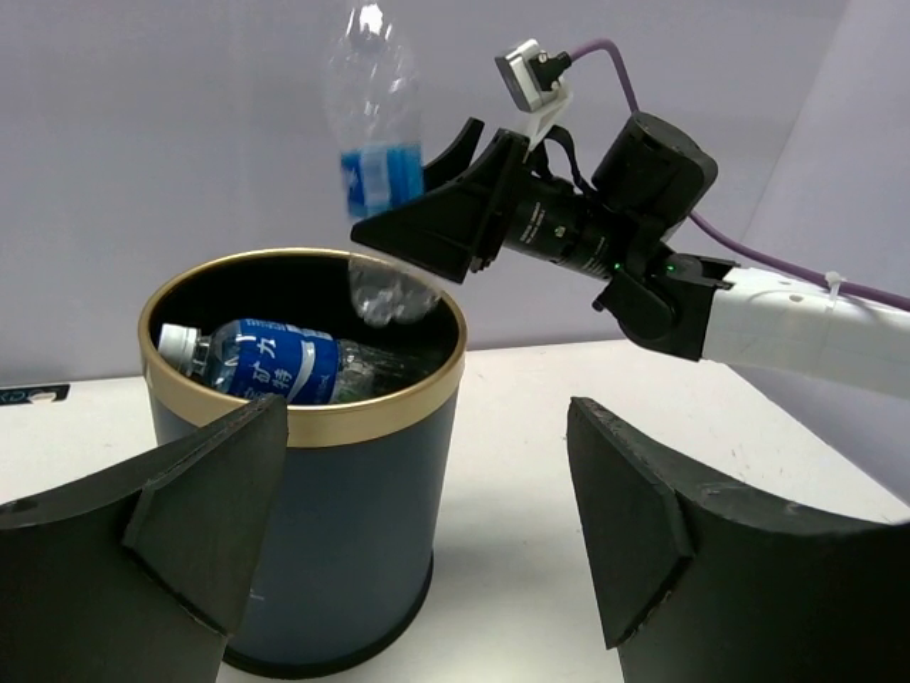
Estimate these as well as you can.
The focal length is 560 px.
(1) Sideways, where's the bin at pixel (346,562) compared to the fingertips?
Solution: 6.2 centimeters to the left.
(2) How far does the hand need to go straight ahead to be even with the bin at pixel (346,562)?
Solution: Approximately 4.5 centimeters.
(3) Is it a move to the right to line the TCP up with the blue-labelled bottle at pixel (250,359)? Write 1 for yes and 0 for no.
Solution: 0
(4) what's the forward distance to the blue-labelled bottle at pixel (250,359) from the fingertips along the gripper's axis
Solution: Approximately 14.2 centimeters.
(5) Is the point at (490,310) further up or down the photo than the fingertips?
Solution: Up.
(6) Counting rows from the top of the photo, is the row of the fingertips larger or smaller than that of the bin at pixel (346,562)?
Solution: Smaller.
